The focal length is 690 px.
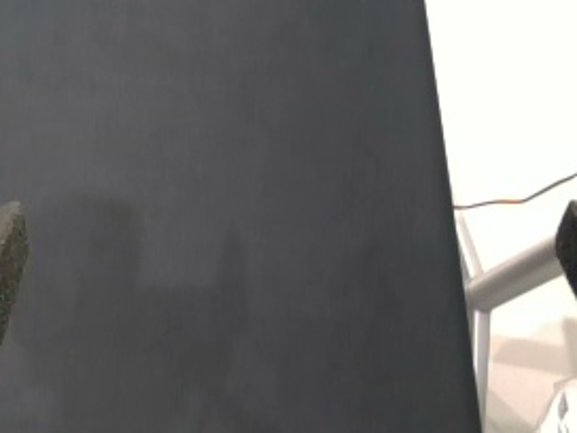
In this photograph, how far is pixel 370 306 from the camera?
43.1 centimetres

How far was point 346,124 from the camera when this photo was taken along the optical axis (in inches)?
19.02

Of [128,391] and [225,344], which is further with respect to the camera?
[225,344]

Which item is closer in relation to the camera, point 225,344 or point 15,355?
point 15,355

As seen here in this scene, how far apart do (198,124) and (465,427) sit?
250 millimetres

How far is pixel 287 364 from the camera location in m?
0.397

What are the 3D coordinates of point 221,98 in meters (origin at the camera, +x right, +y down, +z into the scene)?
(-0.045, -0.077, 0.456)

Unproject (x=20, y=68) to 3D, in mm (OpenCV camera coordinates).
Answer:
(-166, -90, 416)

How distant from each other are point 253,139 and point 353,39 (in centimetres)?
12.3

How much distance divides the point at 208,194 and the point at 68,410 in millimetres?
154

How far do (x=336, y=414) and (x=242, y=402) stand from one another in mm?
56

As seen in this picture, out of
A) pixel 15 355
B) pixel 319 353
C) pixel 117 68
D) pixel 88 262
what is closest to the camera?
pixel 15 355

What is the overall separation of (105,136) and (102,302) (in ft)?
0.347

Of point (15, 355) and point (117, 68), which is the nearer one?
point (15, 355)

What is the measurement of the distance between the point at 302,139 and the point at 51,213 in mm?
172

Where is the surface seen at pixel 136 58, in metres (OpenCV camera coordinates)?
(-0.100, -0.102, 0.448)

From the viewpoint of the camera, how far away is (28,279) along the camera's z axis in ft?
1.197

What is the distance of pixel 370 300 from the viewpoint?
0.433 metres

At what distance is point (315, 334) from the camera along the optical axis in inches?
16.18

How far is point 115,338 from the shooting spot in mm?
368

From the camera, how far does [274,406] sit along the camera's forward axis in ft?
1.257

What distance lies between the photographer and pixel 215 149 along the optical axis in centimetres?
43.9

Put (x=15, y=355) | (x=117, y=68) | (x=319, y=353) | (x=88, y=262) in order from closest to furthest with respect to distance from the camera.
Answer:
(x=15, y=355) → (x=88, y=262) → (x=319, y=353) → (x=117, y=68)
